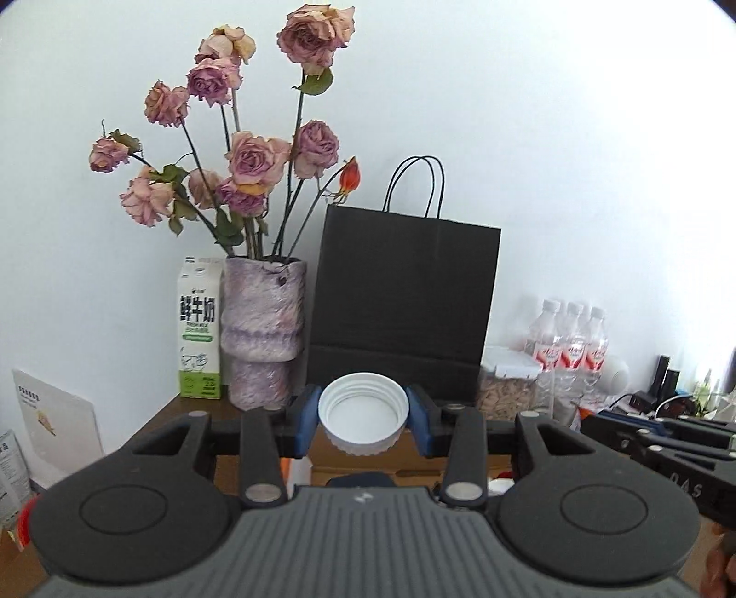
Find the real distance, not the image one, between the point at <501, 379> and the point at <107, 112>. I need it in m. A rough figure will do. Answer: 0.98
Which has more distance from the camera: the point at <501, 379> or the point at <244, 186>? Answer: point at <501, 379>
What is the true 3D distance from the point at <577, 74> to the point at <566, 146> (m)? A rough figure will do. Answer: 0.20
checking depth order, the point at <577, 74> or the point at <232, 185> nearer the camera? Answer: point at <232, 185>
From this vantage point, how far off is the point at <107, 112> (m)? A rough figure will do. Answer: 0.52
